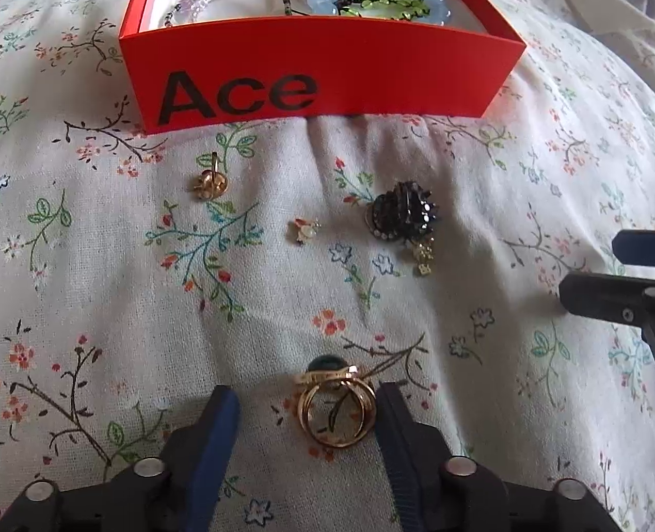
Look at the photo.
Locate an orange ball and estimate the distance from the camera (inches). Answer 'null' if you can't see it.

null

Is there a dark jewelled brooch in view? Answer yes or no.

Yes

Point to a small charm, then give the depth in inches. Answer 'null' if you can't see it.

(304, 230), 6 inches

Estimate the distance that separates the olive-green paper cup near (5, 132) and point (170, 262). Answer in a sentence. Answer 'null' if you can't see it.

null

